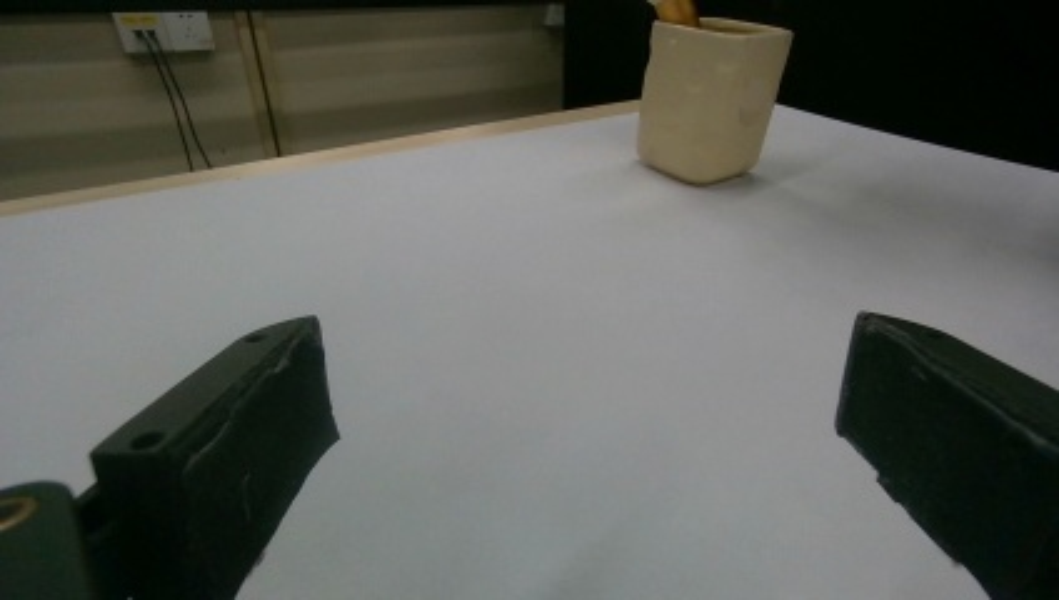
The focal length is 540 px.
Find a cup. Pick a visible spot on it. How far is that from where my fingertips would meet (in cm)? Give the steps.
Where the fingertips would meet: pixel (576, 336), depth ~ 11.4 cm
Cup: pixel (715, 66), depth ~ 37.1 cm
Forward = object depth - fingertip depth = 37.1 - 11.4 = 25.7 cm
Right of the fingertips ~ 11.8 cm
Down from the fingertips ~ -16.9 cm
Distance = sqrt(forward**2 + right**2 + down**2) = sqrt(25.7**2 + 11.8**2 + (-16.9)**2) = 32.9 cm
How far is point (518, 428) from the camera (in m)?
0.206
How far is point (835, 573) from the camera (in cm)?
16.3
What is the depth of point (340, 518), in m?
0.171
